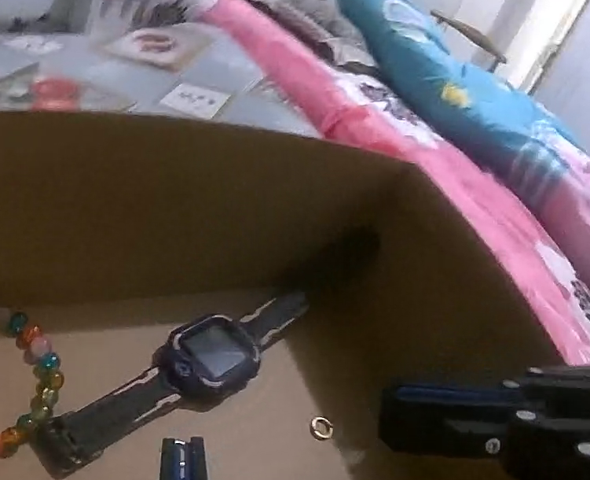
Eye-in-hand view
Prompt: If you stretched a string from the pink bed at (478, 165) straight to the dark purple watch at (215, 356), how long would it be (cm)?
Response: Roughly 61.6 cm in a straight line.

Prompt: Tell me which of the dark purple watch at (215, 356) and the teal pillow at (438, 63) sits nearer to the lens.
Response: Pretty sure it's the dark purple watch.

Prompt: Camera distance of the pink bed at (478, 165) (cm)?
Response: Its depth is about 72.1 cm.

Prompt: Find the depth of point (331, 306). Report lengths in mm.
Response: Roughly 323 mm.

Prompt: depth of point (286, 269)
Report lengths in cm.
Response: Close to 30.3 cm.

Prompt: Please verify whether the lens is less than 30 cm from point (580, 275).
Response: no

